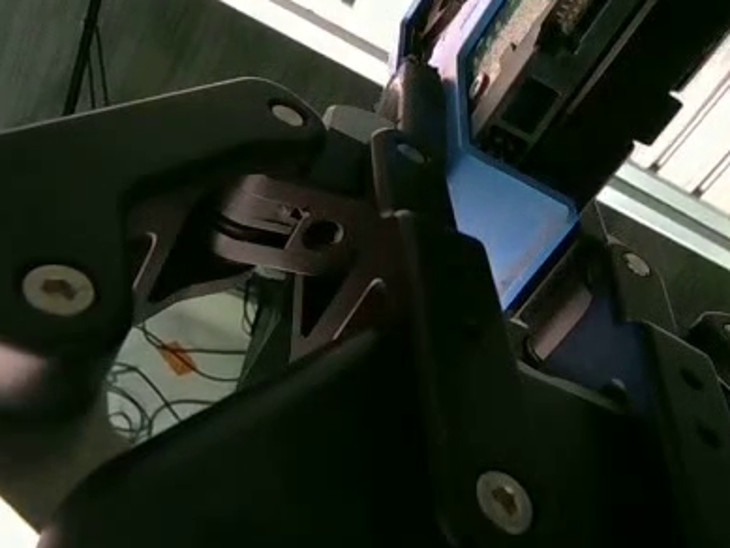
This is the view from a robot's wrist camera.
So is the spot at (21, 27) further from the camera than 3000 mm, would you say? No.
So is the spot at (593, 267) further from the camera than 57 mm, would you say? Yes.
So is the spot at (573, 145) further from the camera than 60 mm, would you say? Yes.
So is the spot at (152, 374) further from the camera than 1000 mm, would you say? Yes.
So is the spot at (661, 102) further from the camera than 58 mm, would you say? Yes.
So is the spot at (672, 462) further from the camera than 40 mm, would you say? Yes.
